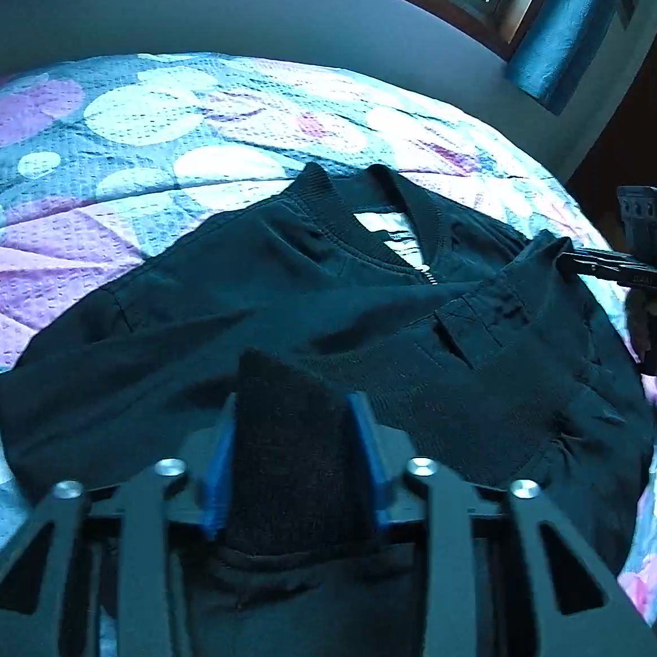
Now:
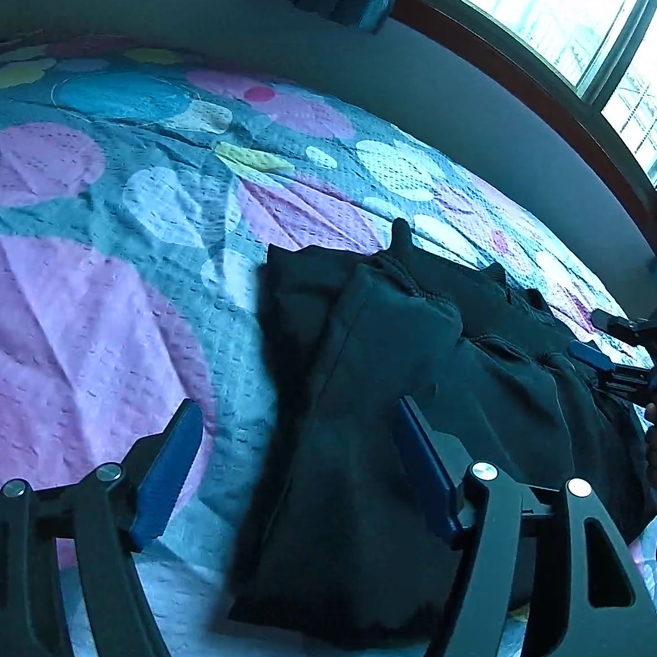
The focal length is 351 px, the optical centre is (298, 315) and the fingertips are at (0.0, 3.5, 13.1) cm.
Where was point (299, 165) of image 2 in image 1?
[10, 198]
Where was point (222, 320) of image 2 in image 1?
out of view
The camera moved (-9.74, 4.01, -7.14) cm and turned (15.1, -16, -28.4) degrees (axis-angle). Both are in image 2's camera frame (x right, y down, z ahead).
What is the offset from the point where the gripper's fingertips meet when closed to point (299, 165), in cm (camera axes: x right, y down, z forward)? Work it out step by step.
Match in image 1: (10, 198)
Lens distortion: too large to triangulate
Depth by eye: about 31.8 cm
Right of the camera: about 0.1 cm
Down from the camera: about -14.5 cm
Offset = (right, down, depth) - fingertips = (0.1, -14.5, 31.8) - (0.0, 3.5, 13.1) = (0.1, -18.0, 18.7) cm
If I closed now, would that point be between the fingertips? no
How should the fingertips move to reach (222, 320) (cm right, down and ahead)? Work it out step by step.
Match in image 1: out of view, so can't triangulate
Depth by eye: about 18.0 cm
Right of the camera = (x - centre x) * depth / focal length = (222 - 298) * 18.0 / 351 = -3.9 cm
Down from the camera = (y - centre y) * depth / focal length = (320 - 315) * 18.0 / 351 = 0.3 cm
Offset = (right, down, depth) - fingertips = (-3.9, 0.3, 18.0) - (0.0, 3.5, 13.1) = (-3.9, -3.2, 4.9) cm
If I closed now, would that point be between the fingertips? no
